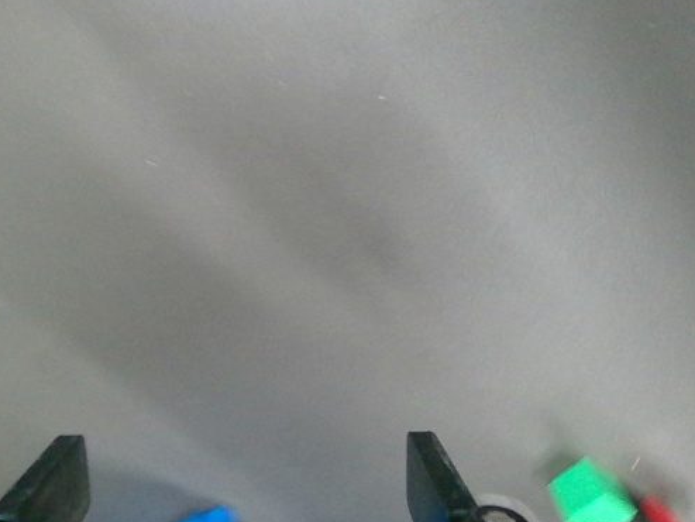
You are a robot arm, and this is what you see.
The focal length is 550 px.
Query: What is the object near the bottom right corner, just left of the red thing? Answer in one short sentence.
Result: It is a green cube.
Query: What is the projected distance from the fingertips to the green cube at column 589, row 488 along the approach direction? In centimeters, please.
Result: 22.4
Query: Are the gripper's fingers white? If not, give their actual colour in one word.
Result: Black
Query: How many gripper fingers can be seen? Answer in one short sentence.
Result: Two gripper fingers can be seen.
